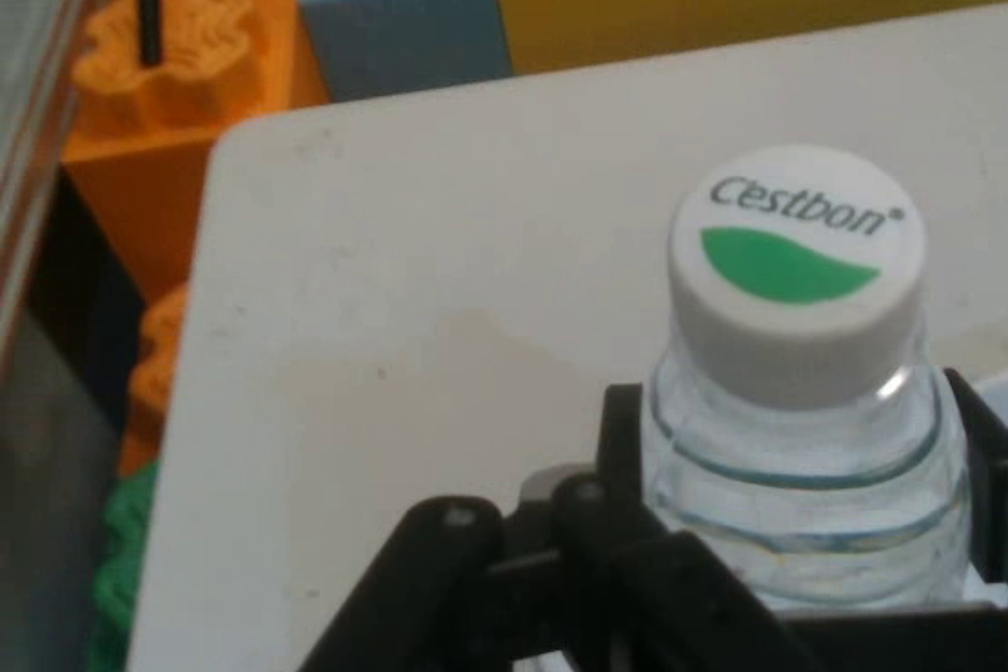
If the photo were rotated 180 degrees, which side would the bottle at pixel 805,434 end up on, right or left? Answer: left
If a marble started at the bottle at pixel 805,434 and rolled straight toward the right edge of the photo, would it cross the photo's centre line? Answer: no
